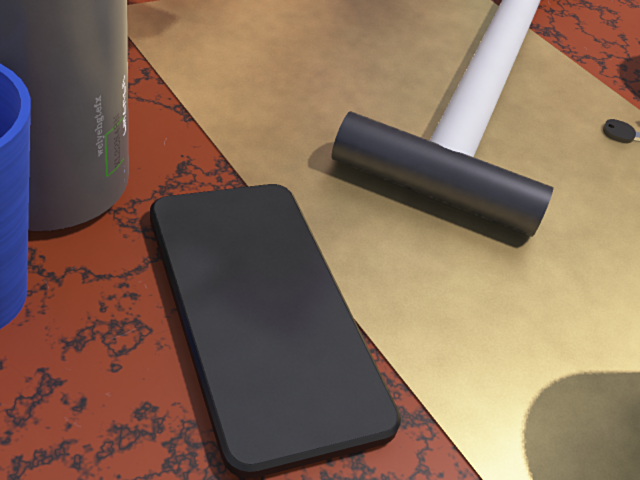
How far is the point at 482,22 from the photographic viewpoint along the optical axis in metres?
0.548

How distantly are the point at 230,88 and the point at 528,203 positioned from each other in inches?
7.08

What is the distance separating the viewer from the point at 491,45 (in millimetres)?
474

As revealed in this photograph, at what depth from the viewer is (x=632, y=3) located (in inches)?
24.29

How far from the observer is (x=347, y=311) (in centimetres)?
32.4

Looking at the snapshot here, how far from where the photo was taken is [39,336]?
11.84 inches

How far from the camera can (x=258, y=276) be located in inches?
12.97

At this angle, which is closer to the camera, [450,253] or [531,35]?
[450,253]

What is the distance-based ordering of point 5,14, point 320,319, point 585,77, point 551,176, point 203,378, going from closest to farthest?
point 5,14 → point 203,378 → point 320,319 → point 551,176 → point 585,77

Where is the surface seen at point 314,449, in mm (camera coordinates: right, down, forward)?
(-2, 75, 275)

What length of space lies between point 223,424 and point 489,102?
0.250 meters

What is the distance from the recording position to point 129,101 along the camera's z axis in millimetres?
416

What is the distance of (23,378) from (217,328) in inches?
2.93

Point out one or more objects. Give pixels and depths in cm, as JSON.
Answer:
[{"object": "phone", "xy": [269, 331], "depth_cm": 30.9}]

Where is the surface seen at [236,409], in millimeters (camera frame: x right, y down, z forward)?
(-31, 62, 282)

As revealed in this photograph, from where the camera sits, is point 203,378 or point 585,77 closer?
point 203,378

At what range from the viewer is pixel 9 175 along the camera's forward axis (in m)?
0.249

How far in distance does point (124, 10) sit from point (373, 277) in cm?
15.6
